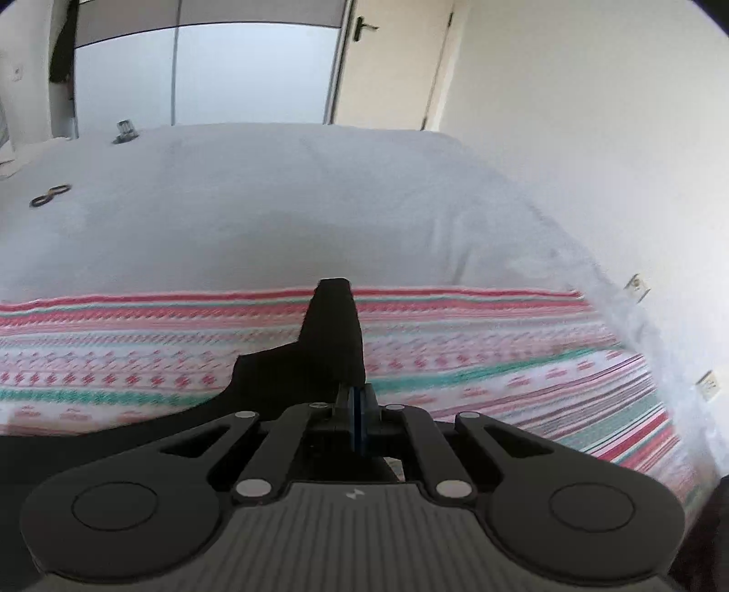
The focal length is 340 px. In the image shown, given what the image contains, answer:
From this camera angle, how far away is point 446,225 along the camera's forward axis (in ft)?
2.019

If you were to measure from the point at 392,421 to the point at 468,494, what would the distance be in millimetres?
44

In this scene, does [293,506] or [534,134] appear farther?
[534,134]

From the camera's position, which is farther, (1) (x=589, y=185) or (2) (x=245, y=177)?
(1) (x=589, y=185)

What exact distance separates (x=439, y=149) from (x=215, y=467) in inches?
44.44

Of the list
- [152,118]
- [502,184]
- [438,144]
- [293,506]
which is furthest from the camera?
[152,118]

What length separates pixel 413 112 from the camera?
6.784ft

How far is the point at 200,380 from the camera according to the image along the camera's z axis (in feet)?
0.943

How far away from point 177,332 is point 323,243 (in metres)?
0.252

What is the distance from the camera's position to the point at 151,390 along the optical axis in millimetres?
266

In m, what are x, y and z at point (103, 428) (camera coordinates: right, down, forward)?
(-0.223, 0.102, 0.220)

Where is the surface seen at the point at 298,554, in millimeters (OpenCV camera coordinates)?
(-10, 40, 45)

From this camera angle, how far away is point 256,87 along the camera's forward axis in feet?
4.552

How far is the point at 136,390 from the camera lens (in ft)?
0.859

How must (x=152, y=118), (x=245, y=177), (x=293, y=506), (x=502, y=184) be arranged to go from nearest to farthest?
(x=293, y=506) < (x=245, y=177) < (x=502, y=184) < (x=152, y=118)

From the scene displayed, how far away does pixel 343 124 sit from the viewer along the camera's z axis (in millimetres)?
1926

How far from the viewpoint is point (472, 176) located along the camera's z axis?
86.1cm

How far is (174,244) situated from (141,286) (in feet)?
0.317

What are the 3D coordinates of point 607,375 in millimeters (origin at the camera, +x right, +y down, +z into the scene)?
(356, 90, 381)

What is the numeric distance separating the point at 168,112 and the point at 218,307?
163.3 cm

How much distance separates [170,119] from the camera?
1354 mm

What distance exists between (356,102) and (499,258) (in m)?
1.809

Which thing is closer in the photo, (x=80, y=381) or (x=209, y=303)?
(x=80, y=381)
